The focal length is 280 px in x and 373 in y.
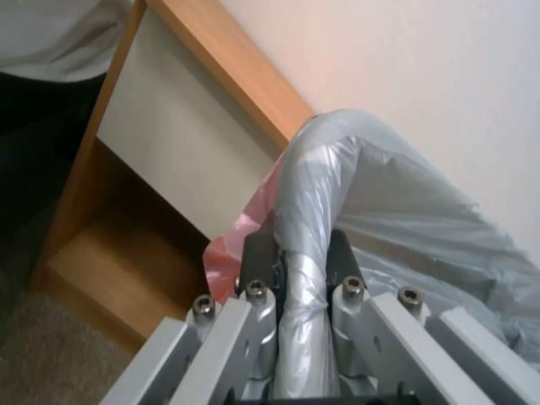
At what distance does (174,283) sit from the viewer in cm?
61.2

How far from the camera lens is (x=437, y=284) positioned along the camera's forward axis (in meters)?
0.18

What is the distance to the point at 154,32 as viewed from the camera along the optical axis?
1.039ft

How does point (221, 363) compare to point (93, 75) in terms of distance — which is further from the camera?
point (93, 75)

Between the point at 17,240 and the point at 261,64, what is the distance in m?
0.50

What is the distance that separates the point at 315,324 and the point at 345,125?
78 mm

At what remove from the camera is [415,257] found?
177 mm

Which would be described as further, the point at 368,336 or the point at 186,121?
the point at 186,121

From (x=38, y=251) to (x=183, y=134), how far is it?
0.36 metres

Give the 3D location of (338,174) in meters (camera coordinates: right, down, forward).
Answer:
(0.034, -0.012, 0.133)

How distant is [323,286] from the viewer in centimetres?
10.6

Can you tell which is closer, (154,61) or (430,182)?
(430,182)

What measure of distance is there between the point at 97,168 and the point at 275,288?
1.413 feet

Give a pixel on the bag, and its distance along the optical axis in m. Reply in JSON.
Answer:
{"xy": [393, 207], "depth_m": 0.167}

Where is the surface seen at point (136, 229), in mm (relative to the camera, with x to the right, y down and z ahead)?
(-297, 40, 614)

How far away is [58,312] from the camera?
0.47 metres

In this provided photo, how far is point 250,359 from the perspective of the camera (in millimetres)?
89

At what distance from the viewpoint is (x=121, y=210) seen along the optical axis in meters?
0.61
